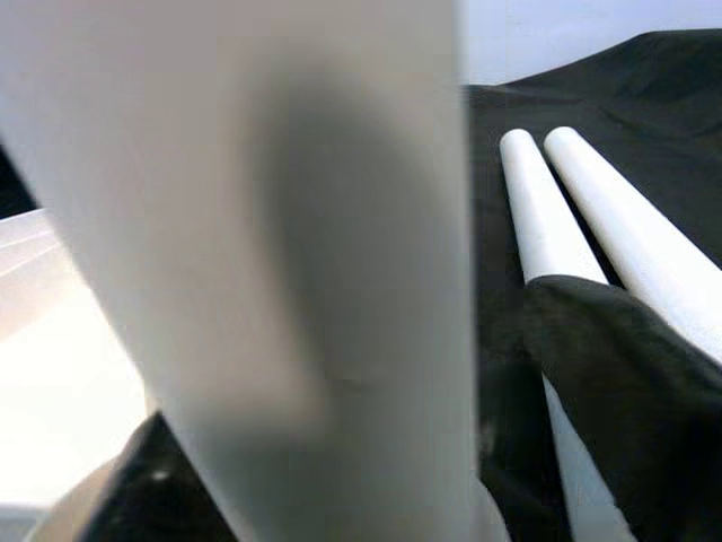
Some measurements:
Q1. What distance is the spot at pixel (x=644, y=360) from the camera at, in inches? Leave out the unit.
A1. 2.5

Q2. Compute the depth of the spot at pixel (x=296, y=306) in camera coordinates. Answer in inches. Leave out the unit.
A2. 3.8

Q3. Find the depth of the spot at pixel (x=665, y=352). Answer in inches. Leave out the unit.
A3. 2.5

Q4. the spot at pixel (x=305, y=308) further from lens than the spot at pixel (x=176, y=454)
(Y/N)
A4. Y

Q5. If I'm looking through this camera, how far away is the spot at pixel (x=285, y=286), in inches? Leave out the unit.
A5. 3.8

